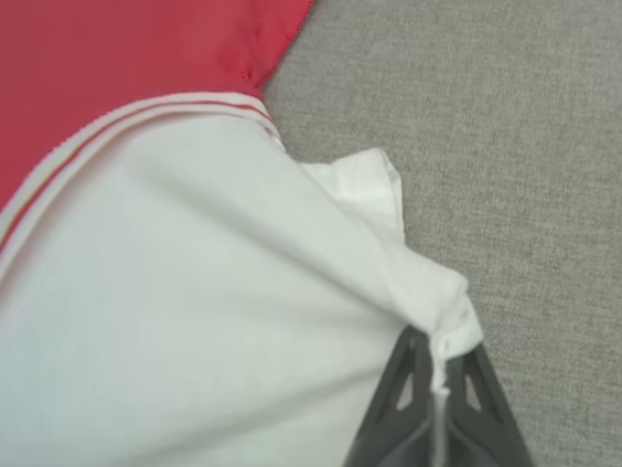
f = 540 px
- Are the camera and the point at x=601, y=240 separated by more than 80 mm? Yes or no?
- Yes
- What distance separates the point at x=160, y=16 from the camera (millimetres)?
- 255 mm
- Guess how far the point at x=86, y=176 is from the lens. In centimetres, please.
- 16.3 cm
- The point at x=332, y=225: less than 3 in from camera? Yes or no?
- No
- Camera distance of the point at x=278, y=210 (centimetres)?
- 13.1 cm
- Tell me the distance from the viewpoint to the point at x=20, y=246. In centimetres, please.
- 15.6 cm
